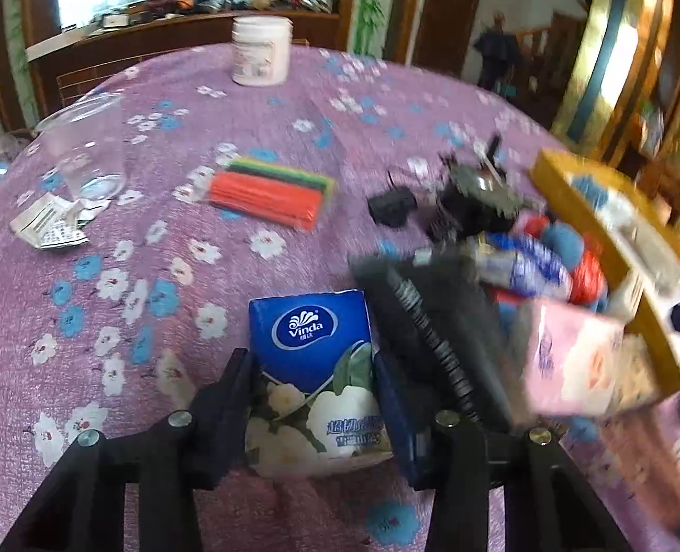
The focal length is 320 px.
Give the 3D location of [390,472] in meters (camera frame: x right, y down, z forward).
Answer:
(0.024, 0.086, 0.122)

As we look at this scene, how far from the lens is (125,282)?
0.532 feet

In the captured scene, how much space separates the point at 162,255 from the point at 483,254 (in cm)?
18.4

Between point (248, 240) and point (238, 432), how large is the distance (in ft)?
0.455

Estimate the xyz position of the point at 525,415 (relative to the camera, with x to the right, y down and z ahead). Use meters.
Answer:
(0.074, 0.054, 0.103)

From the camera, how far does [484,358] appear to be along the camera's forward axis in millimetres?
116

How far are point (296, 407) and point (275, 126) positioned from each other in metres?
0.302

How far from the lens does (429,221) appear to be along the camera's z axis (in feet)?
0.756

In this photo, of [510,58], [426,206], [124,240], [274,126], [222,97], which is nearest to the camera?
[124,240]

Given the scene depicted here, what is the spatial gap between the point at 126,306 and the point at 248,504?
12.4 centimetres

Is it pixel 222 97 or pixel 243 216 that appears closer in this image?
pixel 243 216

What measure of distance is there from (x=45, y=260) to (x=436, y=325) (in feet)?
0.814

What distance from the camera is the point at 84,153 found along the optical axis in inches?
6.93

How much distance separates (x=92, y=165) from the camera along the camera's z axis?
187 millimetres

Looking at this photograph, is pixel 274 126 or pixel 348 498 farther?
pixel 274 126

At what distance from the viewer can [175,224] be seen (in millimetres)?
185

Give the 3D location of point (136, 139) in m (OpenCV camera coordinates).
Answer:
(-0.218, -0.149, 0.274)

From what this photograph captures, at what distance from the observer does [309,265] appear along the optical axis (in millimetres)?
194

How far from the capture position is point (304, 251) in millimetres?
201

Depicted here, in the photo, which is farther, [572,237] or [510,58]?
[510,58]

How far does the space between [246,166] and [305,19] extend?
40.38 inches

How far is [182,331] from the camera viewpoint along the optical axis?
0.468 ft

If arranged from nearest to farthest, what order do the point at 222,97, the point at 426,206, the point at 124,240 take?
the point at 124,240 < the point at 426,206 < the point at 222,97
